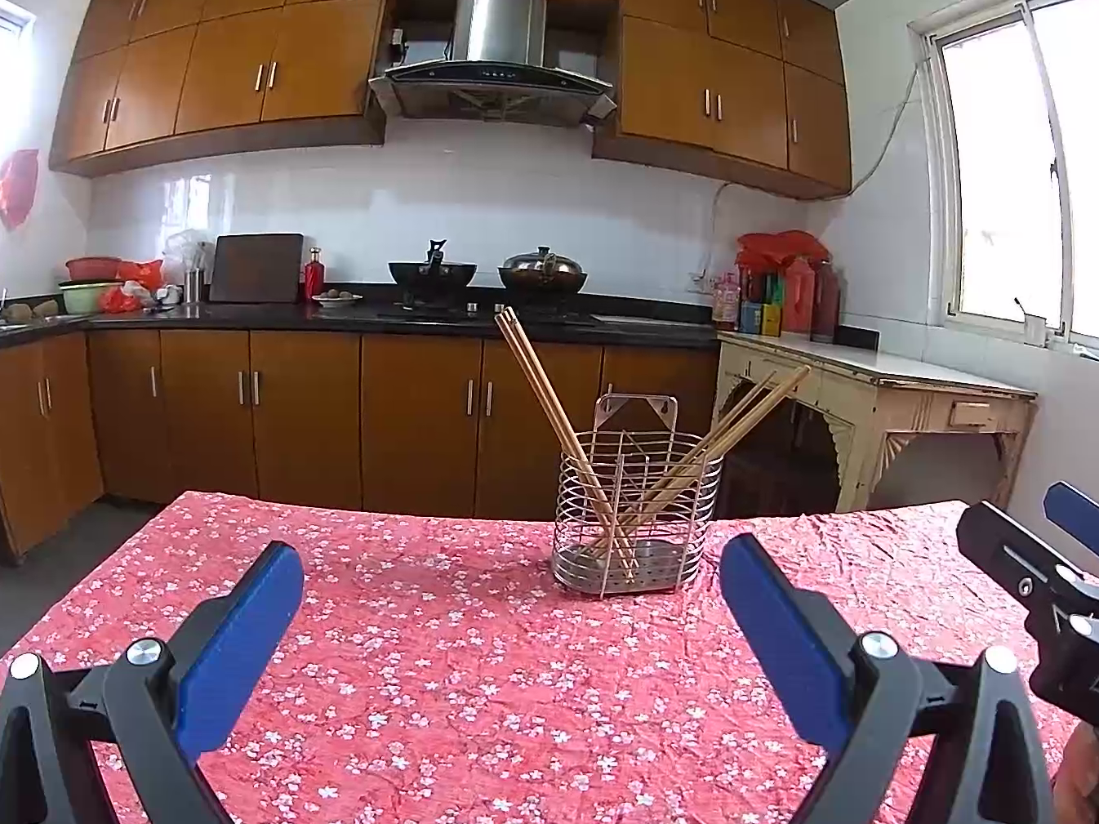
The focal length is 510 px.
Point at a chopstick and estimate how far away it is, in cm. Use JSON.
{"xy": [507, 322], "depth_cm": 40.8}
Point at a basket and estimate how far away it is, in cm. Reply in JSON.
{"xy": [666, 536], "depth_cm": 50.6}
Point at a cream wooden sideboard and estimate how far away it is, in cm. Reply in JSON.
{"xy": [874, 399], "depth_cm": 80.0}
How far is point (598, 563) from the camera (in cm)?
43.3
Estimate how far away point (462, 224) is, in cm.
194.8
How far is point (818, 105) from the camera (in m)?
1.596
